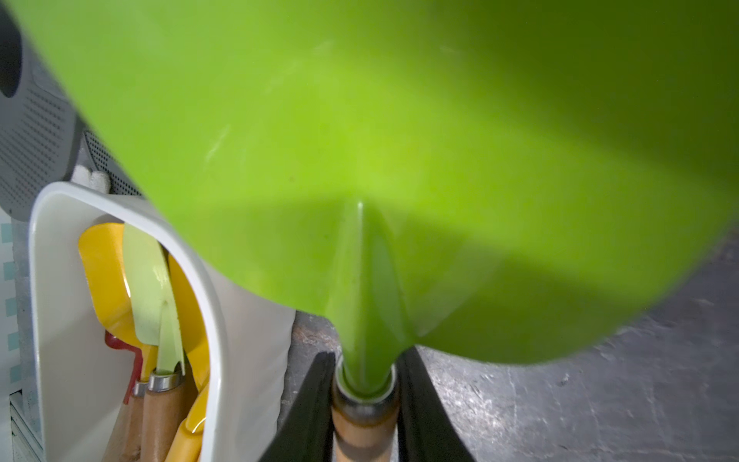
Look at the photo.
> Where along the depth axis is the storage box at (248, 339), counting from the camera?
Around 0.11 metres.
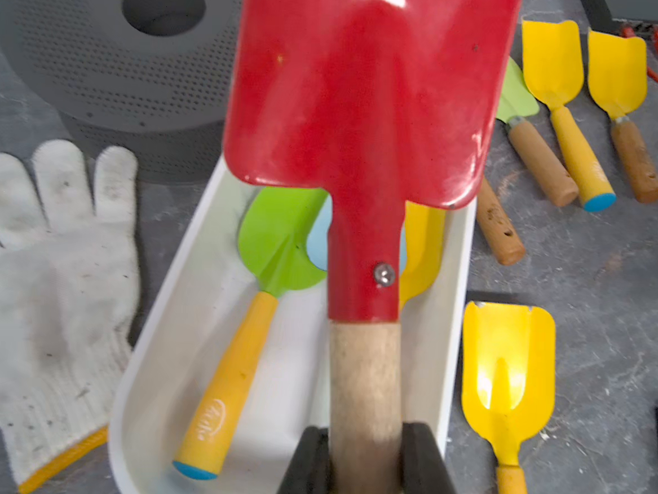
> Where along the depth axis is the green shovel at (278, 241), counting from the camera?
Around 0.27 metres.
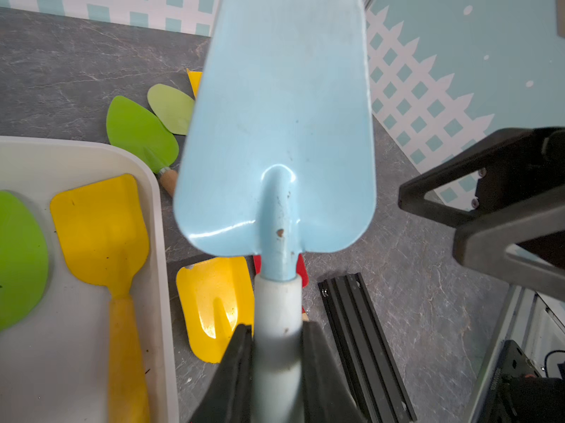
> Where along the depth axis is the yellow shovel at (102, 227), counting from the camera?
Around 0.21 metres.
